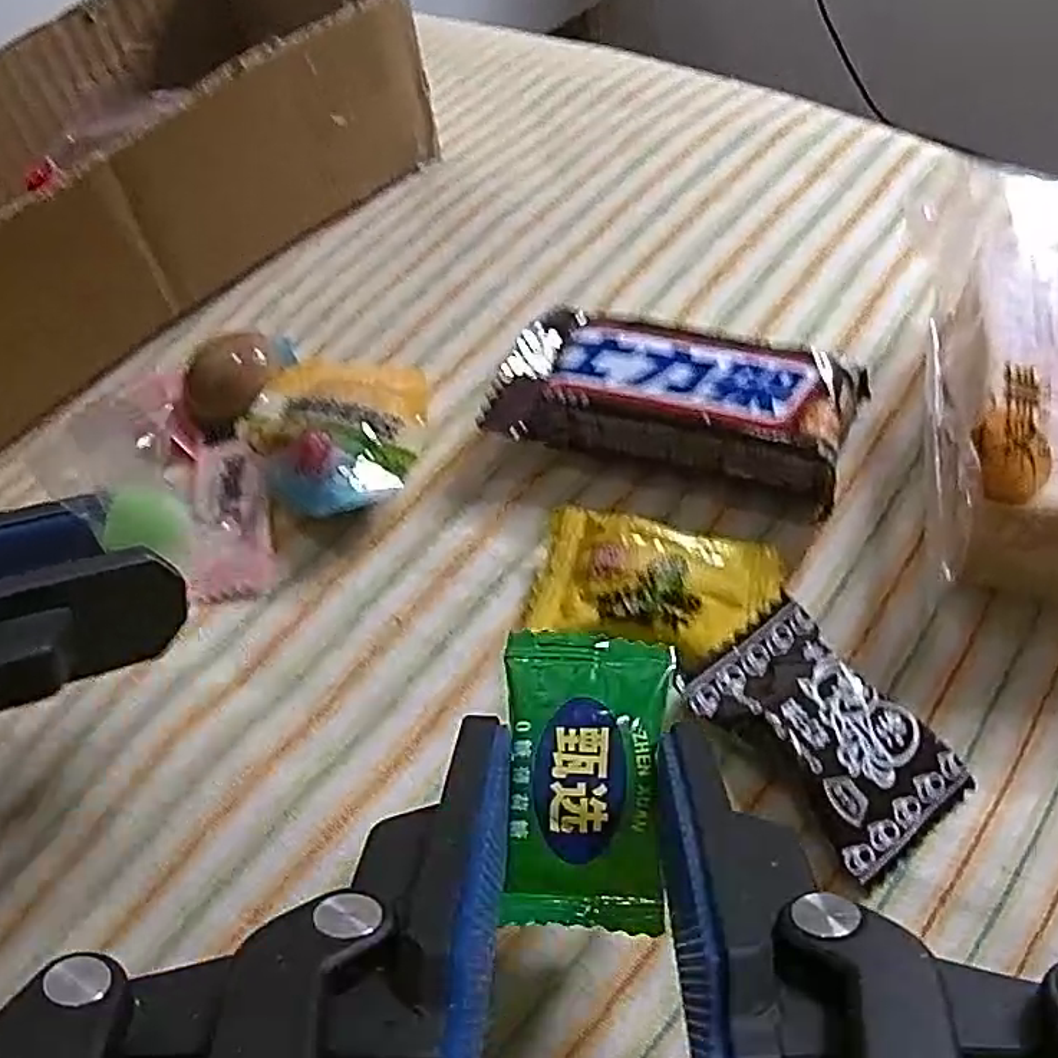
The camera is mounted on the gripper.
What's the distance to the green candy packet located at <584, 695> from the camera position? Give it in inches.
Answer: It's 4.8 in away.
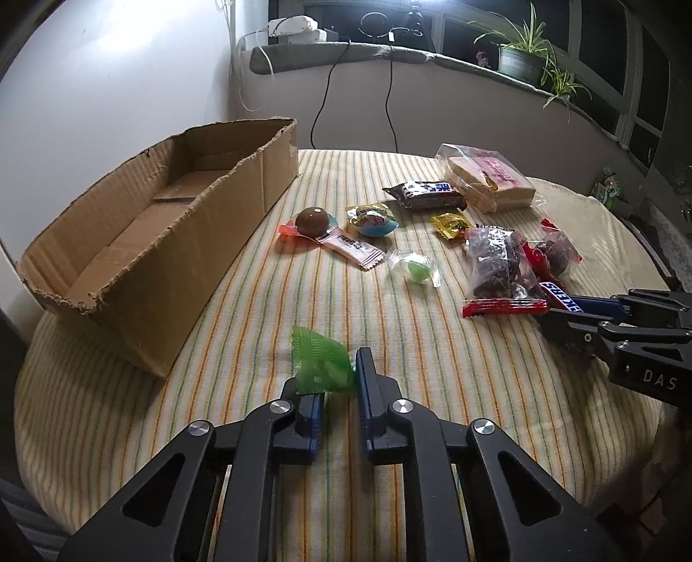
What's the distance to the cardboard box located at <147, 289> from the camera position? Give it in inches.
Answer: It's 3.5 in away.
